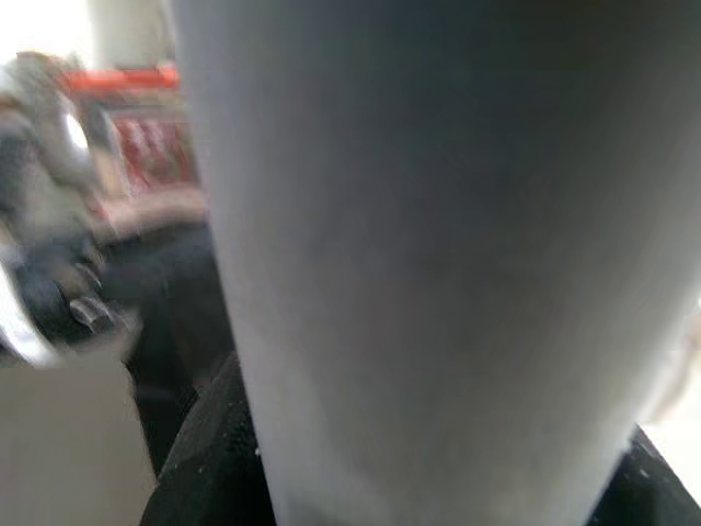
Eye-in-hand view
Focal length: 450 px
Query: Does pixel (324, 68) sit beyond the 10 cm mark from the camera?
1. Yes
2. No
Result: 2. No
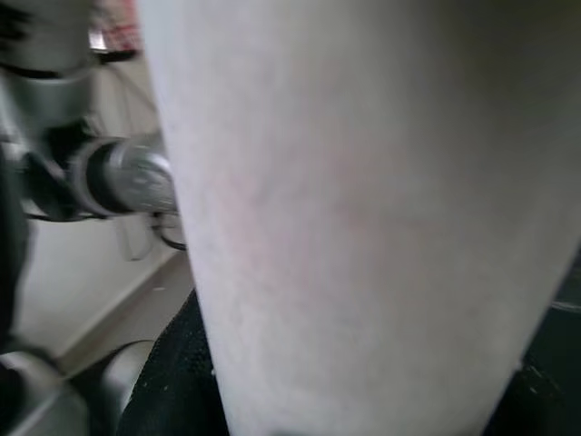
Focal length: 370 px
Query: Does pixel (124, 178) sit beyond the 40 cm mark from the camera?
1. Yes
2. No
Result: 2. No
